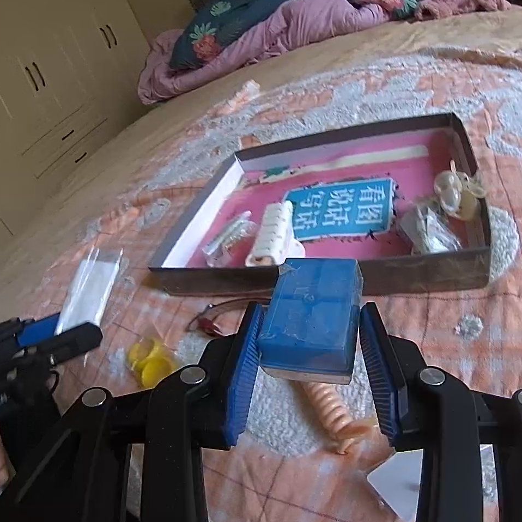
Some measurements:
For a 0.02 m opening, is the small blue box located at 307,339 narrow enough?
No

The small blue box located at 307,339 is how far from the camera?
Somewhere near 0.103 m.

